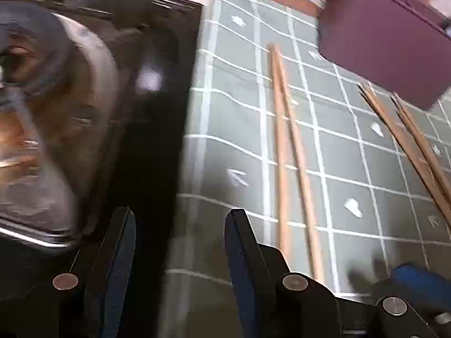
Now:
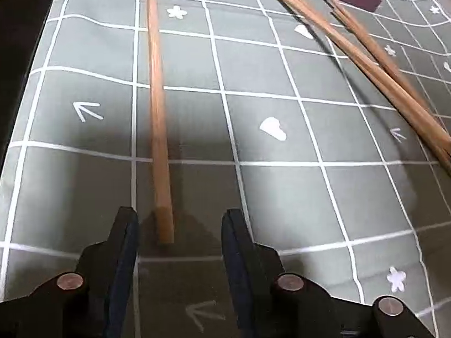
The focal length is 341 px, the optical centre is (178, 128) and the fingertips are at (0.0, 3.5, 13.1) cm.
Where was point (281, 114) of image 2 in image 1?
[358, 197]
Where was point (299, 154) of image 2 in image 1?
[368, 228]
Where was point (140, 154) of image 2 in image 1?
[270, 215]
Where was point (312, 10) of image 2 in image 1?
[383, 110]
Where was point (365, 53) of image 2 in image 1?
[418, 152]
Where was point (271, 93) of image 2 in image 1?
[353, 179]
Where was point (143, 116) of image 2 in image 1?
[271, 186]
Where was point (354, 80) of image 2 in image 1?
[408, 174]
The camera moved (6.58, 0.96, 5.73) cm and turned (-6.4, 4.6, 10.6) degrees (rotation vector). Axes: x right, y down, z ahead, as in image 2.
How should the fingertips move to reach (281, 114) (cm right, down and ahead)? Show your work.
Match in image 1: (358, 197)
Lens distortion: too large to triangulate
Estimated depth ≈ 18.8 cm
Right of the camera = (x - centre x) × depth / focal length = (281 - 178) × 18.8 / 341 = 5.7 cm
Down from the camera = (y - centre y) × depth / focal length = (114 - 128) × 18.8 / 341 = -0.8 cm
Offset = (right, down, depth) - fingertips = (5.7, -0.8, 18.8) - (0.0, 3.5, 13.1) = (5.7, -4.3, 5.7) cm
Would the fingertips close on that exact spot? no
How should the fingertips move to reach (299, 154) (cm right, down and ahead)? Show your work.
Match in image 1: (368, 228)
Lens distortion: too large to triangulate
Estimated depth ≈ 17.2 cm
Right of the camera ≈ 6.4 cm
Down from the camera ≈ 1.4 cm
Offset = (right, down, depth) - fingertips = (6.4, 1.4, 17.2) - (0.0, 3.5, 13.1) = (6.4, -2.1, 4.1) cm
Would the fingertips close on that exact spot? no
